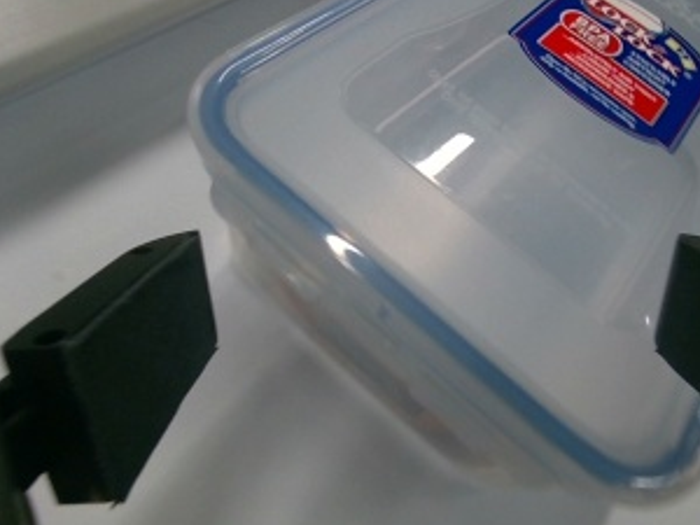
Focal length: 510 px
Is the distance from the camera to point (437, 204) smaller than the distance from the camera to point (696, 290)? Yes or no?
no
Depth of point (108, 463) from the viewer?
6.8 centimetres
From the camera, how far is the container at (514, 222)?
10.7 centimetres
